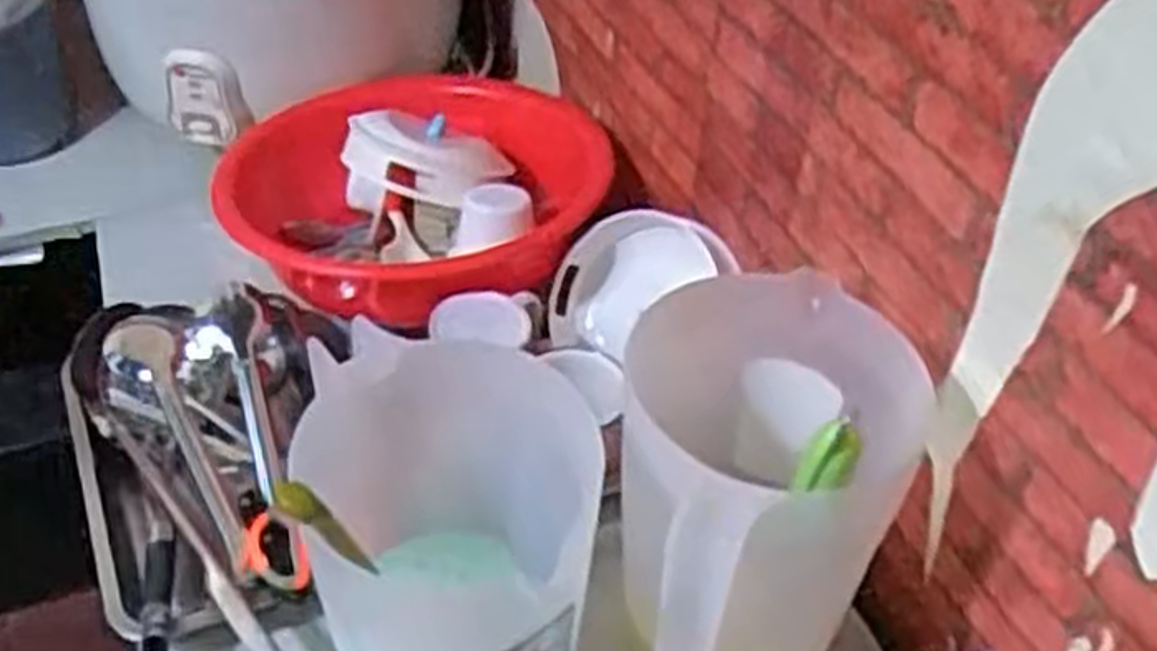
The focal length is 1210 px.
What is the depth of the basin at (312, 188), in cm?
112.2
